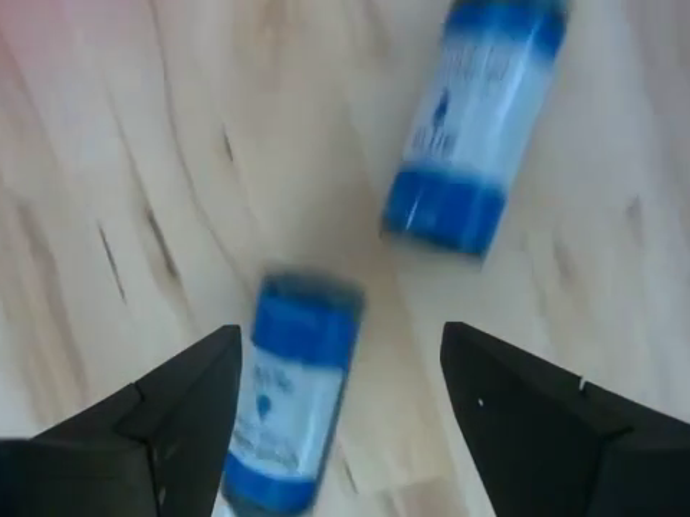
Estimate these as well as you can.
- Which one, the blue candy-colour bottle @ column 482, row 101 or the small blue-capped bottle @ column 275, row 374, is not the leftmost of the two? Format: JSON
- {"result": "the blue candy-colour bottle"}
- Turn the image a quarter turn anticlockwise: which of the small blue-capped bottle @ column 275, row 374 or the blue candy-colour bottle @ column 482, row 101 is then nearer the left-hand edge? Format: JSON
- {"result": "the blue candy-colour bottle"}
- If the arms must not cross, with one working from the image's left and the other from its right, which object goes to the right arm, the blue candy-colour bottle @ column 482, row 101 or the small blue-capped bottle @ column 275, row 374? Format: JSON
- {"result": "the blue candy-colour bottle"}
